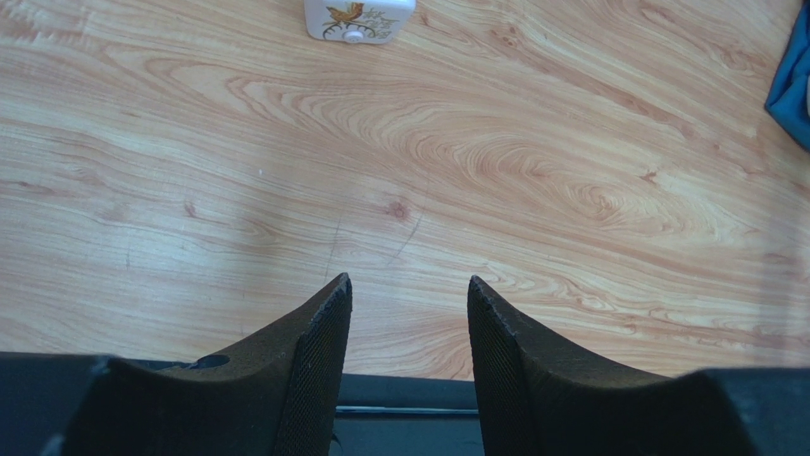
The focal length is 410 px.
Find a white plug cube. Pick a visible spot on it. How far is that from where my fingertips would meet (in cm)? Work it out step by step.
Where the fingertips would meet: pixel (408, 284), depth ≈ 14.9 cm
White plug cube: pixel (352, 23), depth ≈ 24.8 cm
Forward = object depth − fingertip depth = 24.8 − 14.9 = 9.9 cm
Right of the fingertips ≈ -3.4 cm
Down from the fingertips ≈ -14.5 cm
Straight-line distance = √(forward² + right² + down²) = √(9.9² + (-3.4)² + (-14.5)²) = 17.9 cm
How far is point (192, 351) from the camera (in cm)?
24.2
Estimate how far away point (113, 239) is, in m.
0.226
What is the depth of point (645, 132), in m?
0.391
